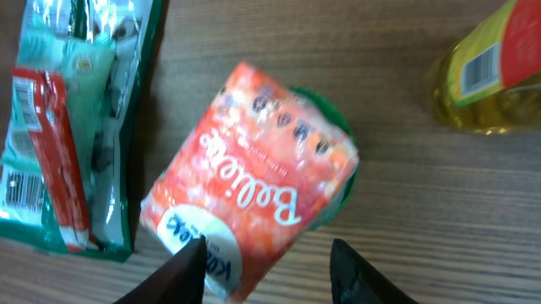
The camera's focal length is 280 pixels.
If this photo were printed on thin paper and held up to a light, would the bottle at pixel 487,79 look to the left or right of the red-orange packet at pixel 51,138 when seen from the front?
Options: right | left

right

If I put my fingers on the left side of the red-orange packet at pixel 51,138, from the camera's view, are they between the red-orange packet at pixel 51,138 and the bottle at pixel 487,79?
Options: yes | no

no

